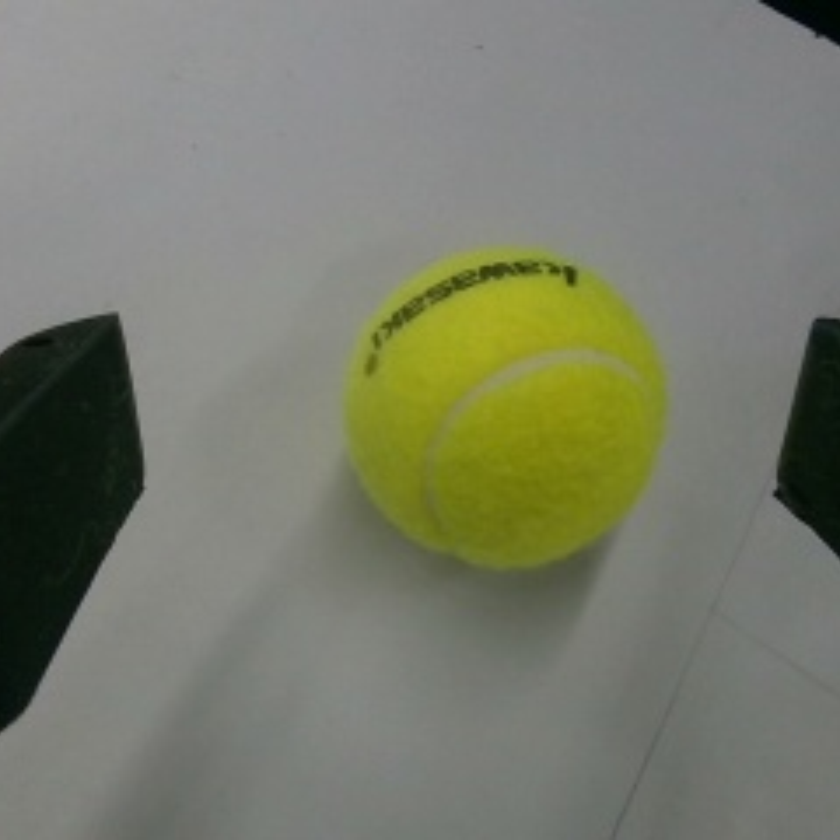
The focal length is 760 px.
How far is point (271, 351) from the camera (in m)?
0.20
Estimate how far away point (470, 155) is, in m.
0.24
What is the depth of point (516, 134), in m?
0.25
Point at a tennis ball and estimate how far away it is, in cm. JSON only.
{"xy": [502, 376], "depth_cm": 13.2}
